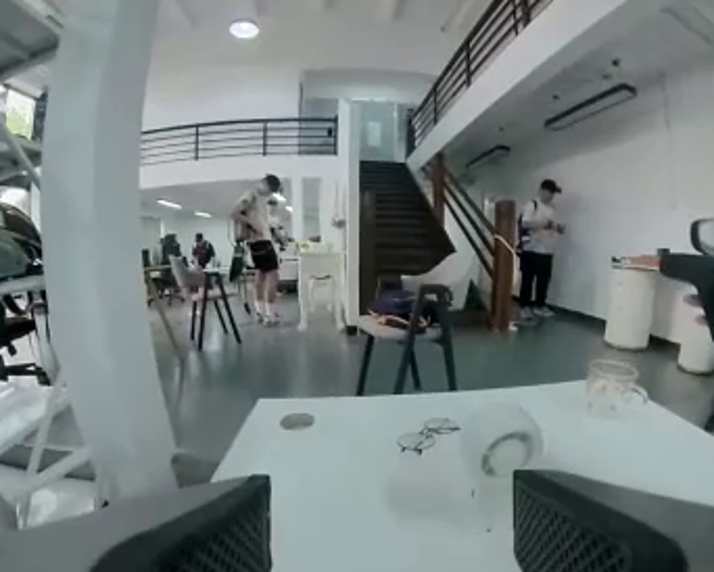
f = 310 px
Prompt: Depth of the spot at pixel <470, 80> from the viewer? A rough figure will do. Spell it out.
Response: Three hundred forty-six centimetres.

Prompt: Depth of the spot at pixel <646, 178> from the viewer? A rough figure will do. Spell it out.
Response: Two hundred twenty-two centimetres.

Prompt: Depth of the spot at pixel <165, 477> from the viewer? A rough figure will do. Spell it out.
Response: Ninety-five centimetres.

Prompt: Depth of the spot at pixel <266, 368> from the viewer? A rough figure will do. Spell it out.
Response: Two hundred ten centimetres.

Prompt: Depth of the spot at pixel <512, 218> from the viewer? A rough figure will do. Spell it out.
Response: Two hundred seventy-five centimetres.

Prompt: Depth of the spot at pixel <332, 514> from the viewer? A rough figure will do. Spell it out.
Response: Thirty centimetres.

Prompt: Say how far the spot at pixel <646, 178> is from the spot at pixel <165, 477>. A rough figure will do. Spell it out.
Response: Four hundred two centimetres.

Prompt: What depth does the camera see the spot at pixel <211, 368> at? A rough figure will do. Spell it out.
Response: Two hundred ten centimetres.

